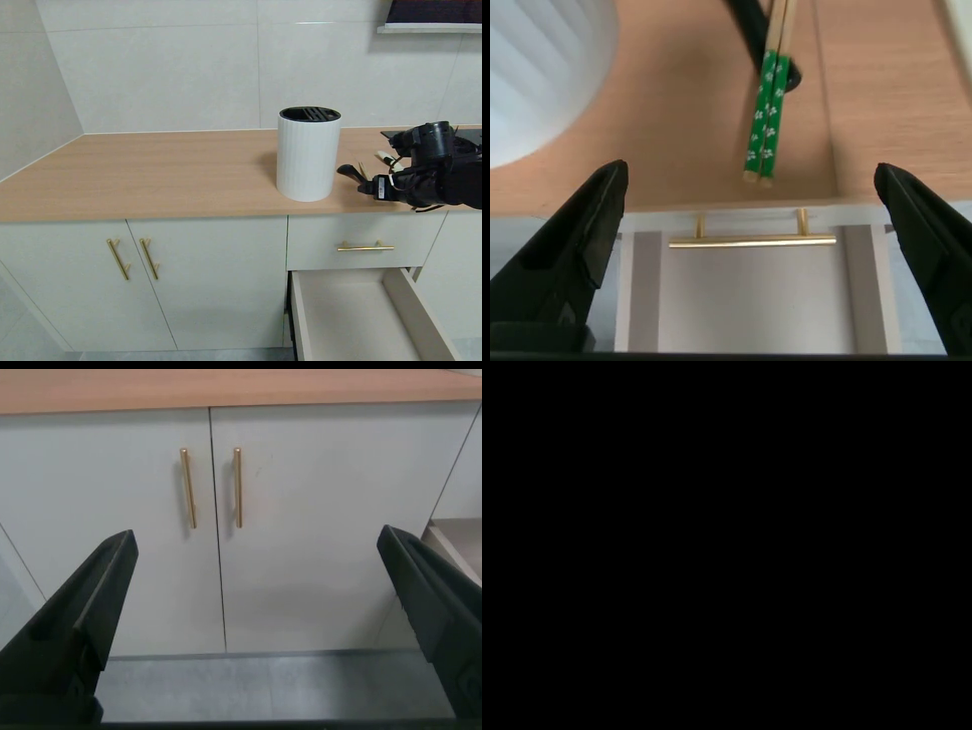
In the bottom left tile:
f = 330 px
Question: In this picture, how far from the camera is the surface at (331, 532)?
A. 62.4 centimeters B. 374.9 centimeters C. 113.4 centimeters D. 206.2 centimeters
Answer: A

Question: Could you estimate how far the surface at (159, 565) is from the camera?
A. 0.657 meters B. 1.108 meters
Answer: A

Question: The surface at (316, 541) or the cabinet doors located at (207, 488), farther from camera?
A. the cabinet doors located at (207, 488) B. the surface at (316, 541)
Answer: B

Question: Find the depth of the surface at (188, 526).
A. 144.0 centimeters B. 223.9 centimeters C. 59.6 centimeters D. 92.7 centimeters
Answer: C

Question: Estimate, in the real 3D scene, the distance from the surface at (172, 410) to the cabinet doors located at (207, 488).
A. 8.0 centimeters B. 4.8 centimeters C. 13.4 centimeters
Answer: C

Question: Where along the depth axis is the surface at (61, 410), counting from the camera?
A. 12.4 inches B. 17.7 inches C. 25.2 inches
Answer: B

